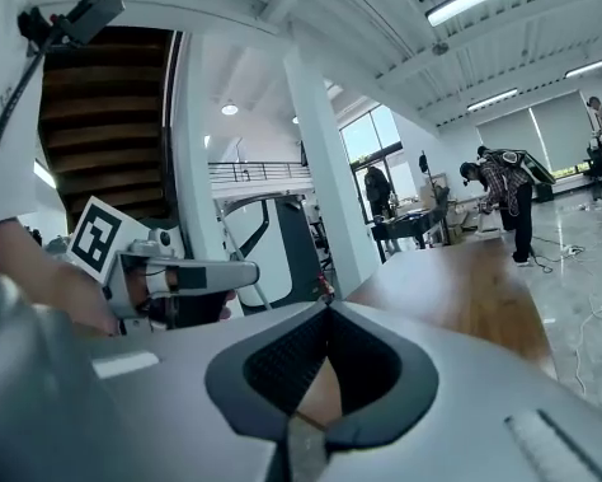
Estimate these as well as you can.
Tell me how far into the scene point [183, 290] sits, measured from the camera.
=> about 0.5 ft
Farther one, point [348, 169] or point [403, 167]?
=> point [403, 167]
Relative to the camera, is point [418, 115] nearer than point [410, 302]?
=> no
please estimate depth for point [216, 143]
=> about 21.5 ft
